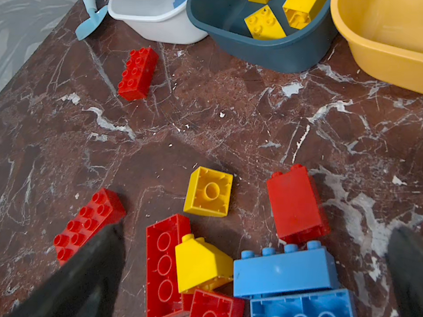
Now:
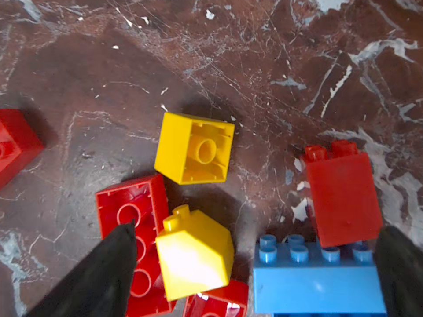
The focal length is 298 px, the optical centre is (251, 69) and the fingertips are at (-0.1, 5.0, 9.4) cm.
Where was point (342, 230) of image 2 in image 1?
[291, 222]
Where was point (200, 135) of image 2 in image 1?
[207, 178]
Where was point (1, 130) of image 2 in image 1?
[105, 199]
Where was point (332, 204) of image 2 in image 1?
[283, 205]
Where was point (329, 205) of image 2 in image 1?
[282, 207]
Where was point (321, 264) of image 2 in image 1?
[281, 253]
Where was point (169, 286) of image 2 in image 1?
[179, 286]
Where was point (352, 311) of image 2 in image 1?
[305, 290]
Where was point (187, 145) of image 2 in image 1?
[197, 184]
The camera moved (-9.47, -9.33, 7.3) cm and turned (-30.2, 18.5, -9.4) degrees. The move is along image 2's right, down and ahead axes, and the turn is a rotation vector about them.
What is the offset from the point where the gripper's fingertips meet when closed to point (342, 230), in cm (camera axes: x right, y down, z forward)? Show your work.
In image 1: (291, 222)
Lens distortion: small
Corrected for the turn = (291, 222) rotated by (30.2, -18.5, 9.4) degrees = (182, 50)
Shift in y = 50 − 230 = -180 px
Pixels from centre = 50 − 69 = -19 px
Depth = (focal length × move down − pixels from centre × move ahead) ÷ shift = (298 × (-9.33) − (-19) × 7.3) ÷ (-180) = (-2780.34 − (-138.7)) ÷ (-180) = -2641.64 ÷ (-180) = 14.7 cm
Right of the camera ≈ 4.5 cm
Down from the camera ≈ 7.4 cm
From the fingertips = (right, down, depth) − fingertips = (4.5, 7.4, 14.7) − (-0.1, 5.0, 9.4) = (4.6, 2.4, 5.3) cm
Would closing now pinch that exact spot? no
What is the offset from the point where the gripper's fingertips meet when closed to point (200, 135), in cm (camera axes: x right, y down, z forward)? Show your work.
In image 1: (207, 178)
Lens distortion: small
Corrected for the turn = (207, 178) rotated by (30.2, -18.5, 9.4) degrees = (97, 0)
Shift in y = 0 − 135 = -135 px
Pixels from centre = 0 − 69 = -69 px
Depth = (focal length × move down − pixels from centre × move ahead) ÷ shift = (298 × (-9.33) − (-69) × 7.3) ÷ (-135) = (-2780.34 − (-503.7)) ÷ (-135) = -2276.64 ÷ (-135) = 16.9 cm
Right of the camera ≈ -2.9 cm
Down from the camera ≈ 3.5 cm
From the fingertips = (right, down, depth) − fingertips = (-2.9, 3.5, 16.9) − (-0.1, 5.0, 9.4) = (-2.8, -1.5, 7.5) cm
Would closing now pinch that exact spot? no
